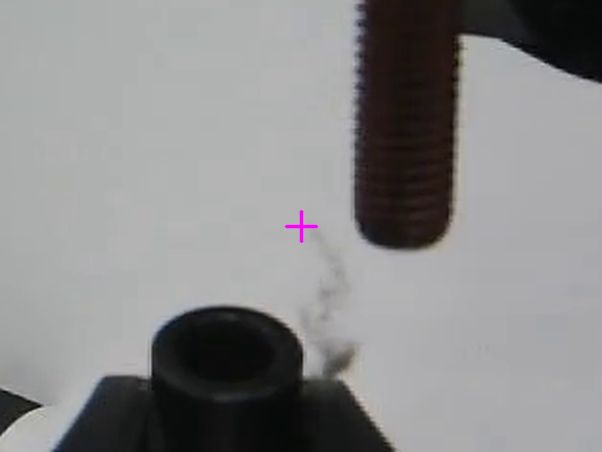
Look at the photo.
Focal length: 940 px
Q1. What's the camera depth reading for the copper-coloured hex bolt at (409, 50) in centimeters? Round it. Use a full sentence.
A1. From the look of it, the copper-coloured hex bolt at (409, 50) is 9 centimeters from the camera.

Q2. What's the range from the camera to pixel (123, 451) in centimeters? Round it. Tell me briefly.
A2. The camera's distance to pixel (123, 451) comes out to 9 centimeters.

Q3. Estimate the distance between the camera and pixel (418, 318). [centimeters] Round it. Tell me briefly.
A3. The distance from the camera to pixel (418, 318) is 68 centimeters.

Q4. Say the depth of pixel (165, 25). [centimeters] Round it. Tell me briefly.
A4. The camera sees pixel (165, 25) at a depth of 68 centimeters.

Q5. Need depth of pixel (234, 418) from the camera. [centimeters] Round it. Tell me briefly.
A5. Pixel (234, 418) sits 10 centimeters from the camera.

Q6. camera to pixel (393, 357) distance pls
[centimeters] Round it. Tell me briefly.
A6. Pixel (393, 357) is at a depth of 70 centimeters.

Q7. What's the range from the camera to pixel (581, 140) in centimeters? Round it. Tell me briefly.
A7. In camera coordinates, pixel (581, 140) has a depth of 60 centimeters.

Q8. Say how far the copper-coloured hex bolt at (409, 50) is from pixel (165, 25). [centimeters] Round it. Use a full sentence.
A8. The distance of the copper-coloured hex bolt at (409, 50) from pixel (165, 25) is about 61 centimeters.

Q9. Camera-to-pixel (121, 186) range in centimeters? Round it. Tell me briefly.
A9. In camera coordinates, pixel (121, 186) has a depth of 73 centimeters.

